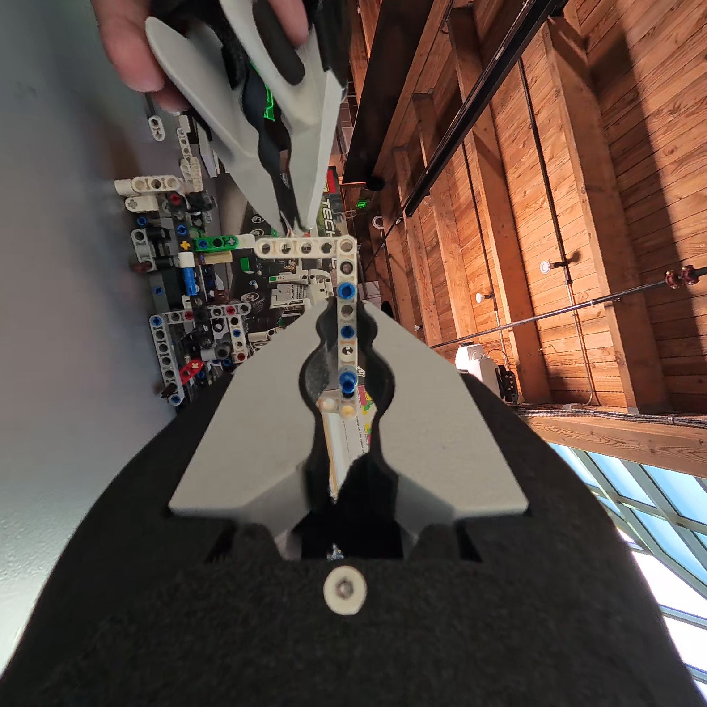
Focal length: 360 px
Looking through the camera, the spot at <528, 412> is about 344.2 cm away.
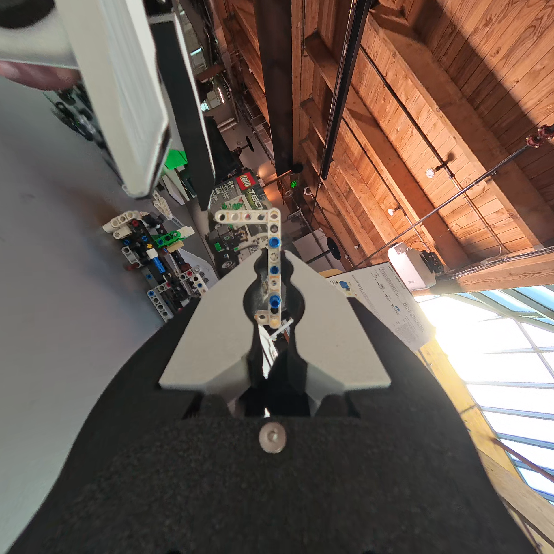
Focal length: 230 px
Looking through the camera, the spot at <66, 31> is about 6.4 cm away.
